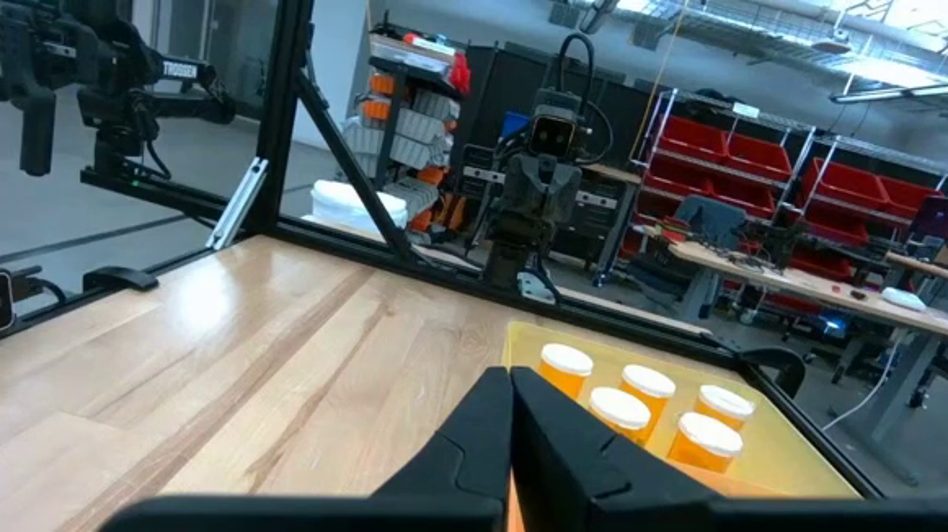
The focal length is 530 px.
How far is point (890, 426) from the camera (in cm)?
285.2
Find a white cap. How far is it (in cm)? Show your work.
Location: (620, 408)
Endpoints: (591, 395), (648, 420)
Span in pixels = sqrt((648 - 591)**2 + (420 - 395)**2) = 62 px
True span ~ 4.4 cm
Distance = focal length * true span / span in pixels = 530 * 4.4 / 62 = 37.6 cm
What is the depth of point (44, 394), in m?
0.344
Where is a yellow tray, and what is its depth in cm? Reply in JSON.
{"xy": [780, 464], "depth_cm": 44.1}
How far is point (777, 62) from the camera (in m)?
4.360
